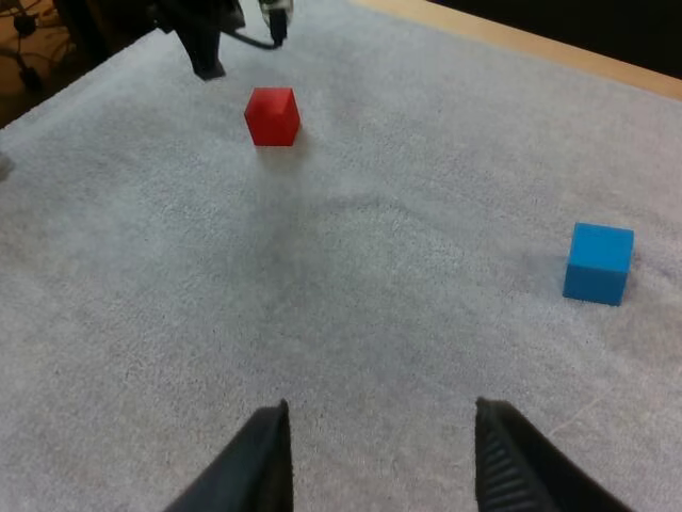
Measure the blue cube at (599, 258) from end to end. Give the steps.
Physical size ≈ 5.4 cm
Endpoints: (592, 301), (605, 226)
Size in the image = sqrt((605 - 592)^2 + (301 - 226)^2) = 76 px
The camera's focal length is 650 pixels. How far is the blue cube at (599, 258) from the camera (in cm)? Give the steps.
Distance from the camera = focal length * physical size / size in the image = 650 * 5.4 / 76 = 46.2 cm
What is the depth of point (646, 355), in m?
0.439
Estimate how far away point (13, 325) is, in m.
0.540
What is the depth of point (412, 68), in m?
0.677
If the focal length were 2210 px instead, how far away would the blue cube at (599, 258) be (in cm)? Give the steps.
Distance from the camera = focal length * physical size / size in the image = 2210 * 5.4 / 76 = 157.0 cm
